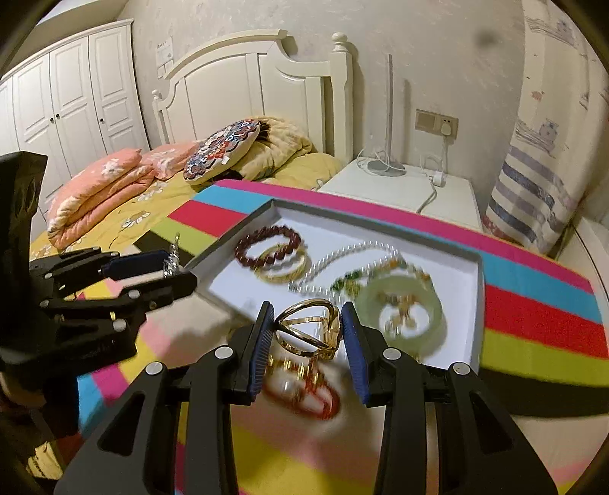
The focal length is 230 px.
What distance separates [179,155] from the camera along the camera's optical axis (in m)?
1.103

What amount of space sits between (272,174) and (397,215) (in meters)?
0.664

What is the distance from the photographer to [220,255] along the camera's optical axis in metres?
0.272

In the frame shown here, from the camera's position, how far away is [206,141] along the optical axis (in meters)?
0.905

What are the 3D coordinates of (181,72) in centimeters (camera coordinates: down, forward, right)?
(-114.4, 100.4, -79.4)

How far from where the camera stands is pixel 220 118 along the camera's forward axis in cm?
114.2

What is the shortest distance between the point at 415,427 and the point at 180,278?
14.6 centimetres

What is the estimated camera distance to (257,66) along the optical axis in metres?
0.840

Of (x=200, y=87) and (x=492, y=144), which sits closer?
(x=492, y=144)

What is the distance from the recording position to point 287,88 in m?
0.869

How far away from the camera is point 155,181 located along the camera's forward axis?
105.4 centimetres

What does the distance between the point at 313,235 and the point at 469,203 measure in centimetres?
62.9

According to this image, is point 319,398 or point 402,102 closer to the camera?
point 319,398

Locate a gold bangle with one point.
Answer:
(308, 331)

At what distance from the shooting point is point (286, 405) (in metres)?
0.152

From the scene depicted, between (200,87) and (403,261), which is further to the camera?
(200,87)

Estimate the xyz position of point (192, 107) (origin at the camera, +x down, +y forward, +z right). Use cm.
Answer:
(-92.9, 117.3, -73.2)

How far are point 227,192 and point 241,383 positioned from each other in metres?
0.425

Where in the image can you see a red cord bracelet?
(304,388)
